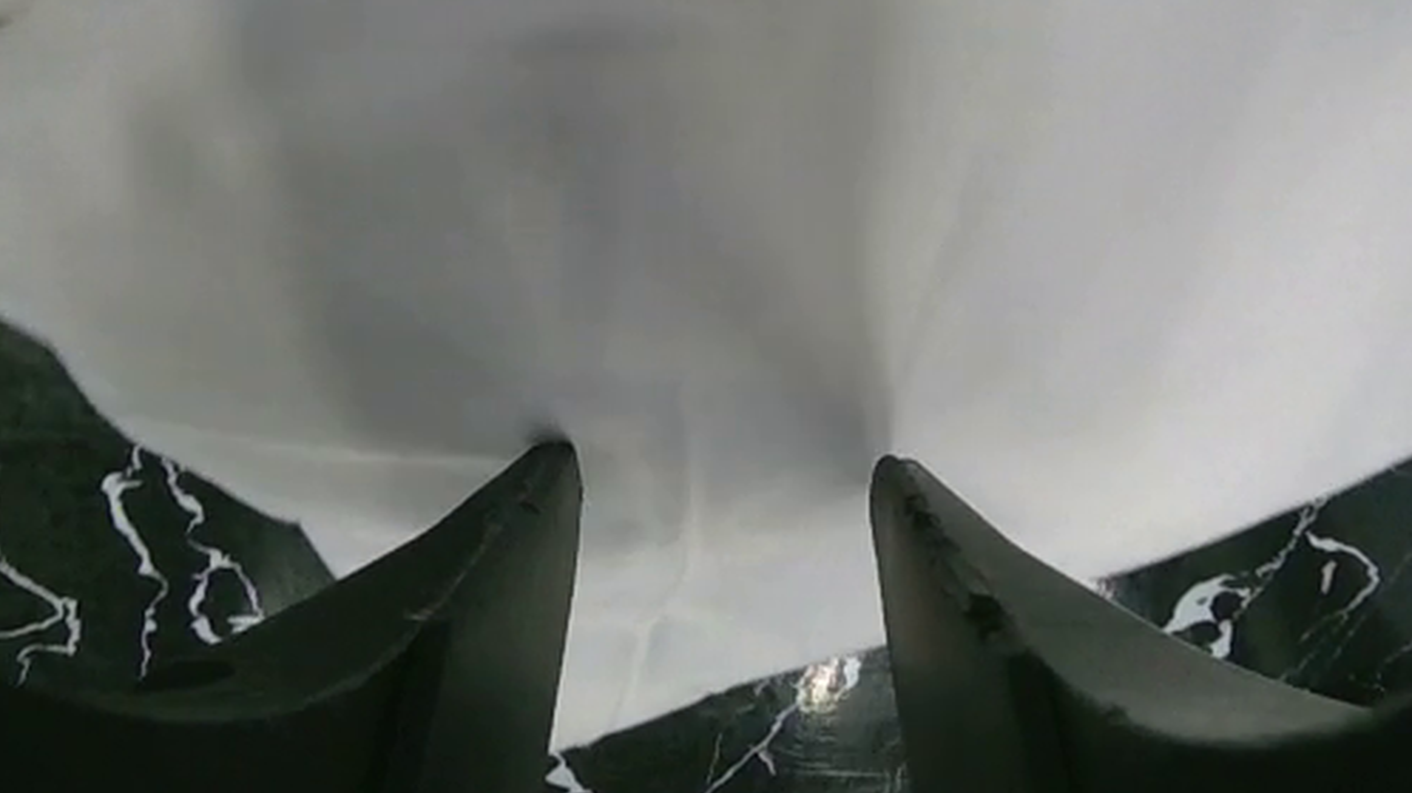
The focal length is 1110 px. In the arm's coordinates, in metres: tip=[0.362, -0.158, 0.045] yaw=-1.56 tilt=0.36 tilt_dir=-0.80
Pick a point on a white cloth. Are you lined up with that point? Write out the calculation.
White cloth: at (1066, 75)
Spot straight below the gripper: (717, 456)
Gap right in the picture ~ 0.039 m
Gap up in the picture ~ 0.055 m
Picture right, in the arm's axes = (cos(yaw), sin(yaw)) = (cos(-1.56), sin(-1.56)) = (0.011, -1.000)
Picture up, in the arm's axes = (-sin(yaw), cos(yaw)) = (1.000, 0.011)
Move = gap right * picture right + gap up * picture up = 0.039 * (0.011, -1.000) + 0.055 * (1.000, 0.011) = (0.055, -0.038) m
New position = tip + move = (0.362, -0.158) + (0.055, -0.038) = (0.417, -0.196) m
Length of the move = sqrt(0.055**2 + (-0.038)**2) = 0.067 m
Lined up (within 0.02 m)? 0.067 >= 0.02, so no
